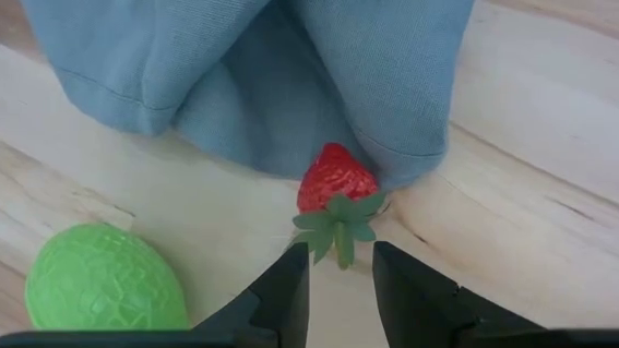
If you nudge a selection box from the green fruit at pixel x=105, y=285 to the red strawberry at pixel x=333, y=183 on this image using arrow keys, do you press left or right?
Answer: right
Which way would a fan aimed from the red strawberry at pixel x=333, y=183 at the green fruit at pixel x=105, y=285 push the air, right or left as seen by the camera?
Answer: left
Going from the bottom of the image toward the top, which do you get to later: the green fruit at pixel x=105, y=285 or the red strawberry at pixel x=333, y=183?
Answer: the red strawberry
